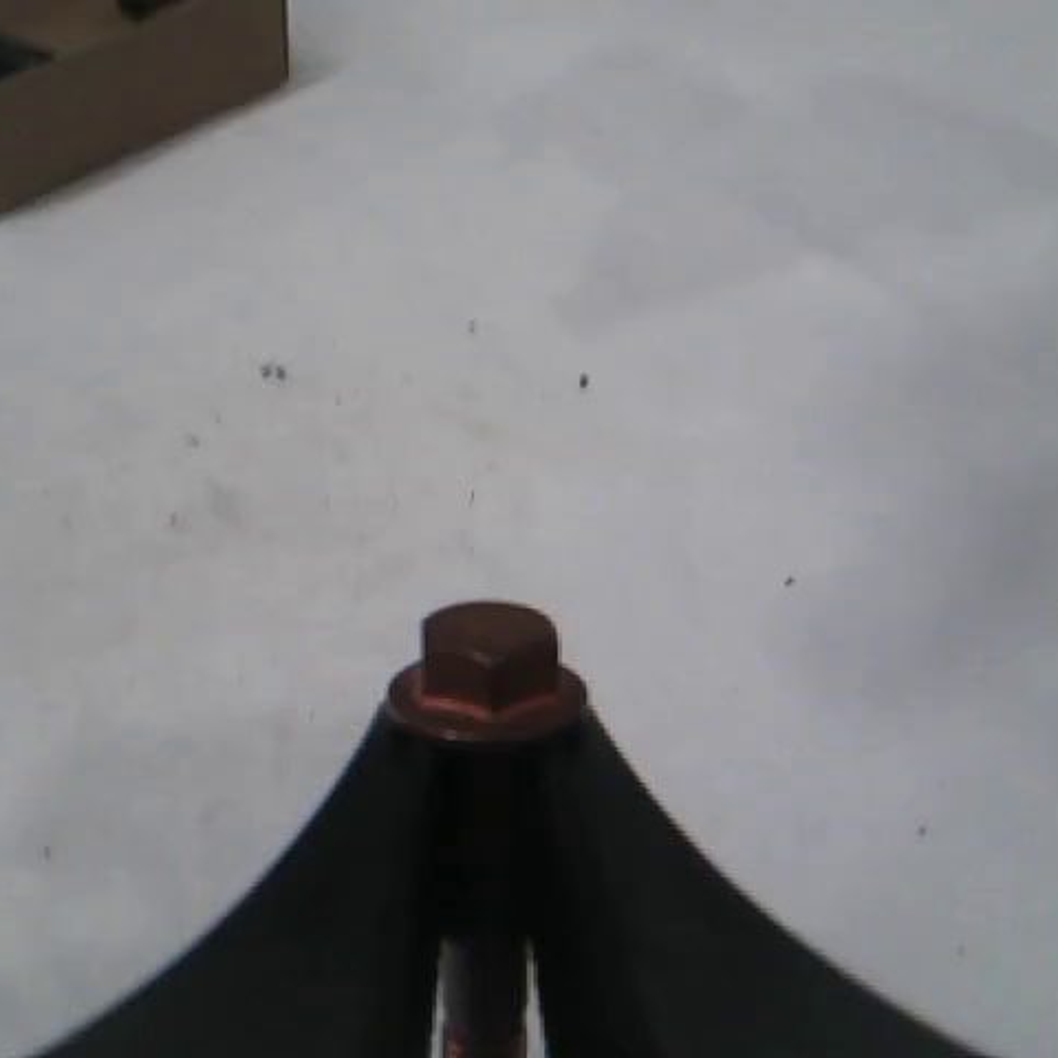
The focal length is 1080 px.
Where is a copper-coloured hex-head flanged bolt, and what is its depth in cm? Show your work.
Location: (490, 682)
Endpoints: (487, 602), (487, 741)
Span in the image = 741 − 602 = 139 px
True span ≈ 1.4 cm
Distance from the camera = focal length × true span / span in the image = 1080 × 1.4 / 139 = 10.9 cm
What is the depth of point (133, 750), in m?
0.28
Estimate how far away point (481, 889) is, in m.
0.10
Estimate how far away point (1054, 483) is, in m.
0.36
